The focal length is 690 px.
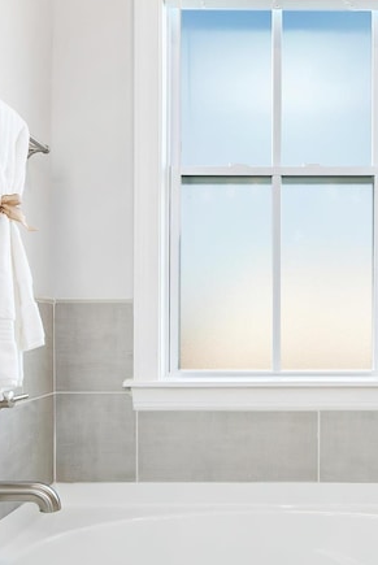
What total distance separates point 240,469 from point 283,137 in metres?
1.07

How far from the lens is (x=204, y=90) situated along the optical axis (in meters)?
2.28

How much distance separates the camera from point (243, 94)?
226cm

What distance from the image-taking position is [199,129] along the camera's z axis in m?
2.27

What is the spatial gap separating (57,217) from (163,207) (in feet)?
1.06

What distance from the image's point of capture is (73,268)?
2164mm

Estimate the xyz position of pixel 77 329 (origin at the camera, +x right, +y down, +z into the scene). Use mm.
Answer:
(-333, 142, 2151)

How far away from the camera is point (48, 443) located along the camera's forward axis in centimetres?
211

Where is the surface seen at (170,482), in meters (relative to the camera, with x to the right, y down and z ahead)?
(-0.05, 0.60, 2.09)

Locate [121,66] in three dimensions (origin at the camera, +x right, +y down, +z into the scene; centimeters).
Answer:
(-20, -66, 216)

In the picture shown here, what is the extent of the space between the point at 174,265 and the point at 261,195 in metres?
0.36

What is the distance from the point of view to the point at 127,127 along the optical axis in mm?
2150

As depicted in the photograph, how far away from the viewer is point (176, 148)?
2.25 meters

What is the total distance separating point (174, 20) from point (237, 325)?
3.34ft

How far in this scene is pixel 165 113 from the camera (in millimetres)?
2196

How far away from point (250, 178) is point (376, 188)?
412 millimetres

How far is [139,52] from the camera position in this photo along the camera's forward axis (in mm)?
2126

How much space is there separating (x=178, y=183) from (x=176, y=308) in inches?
15.9
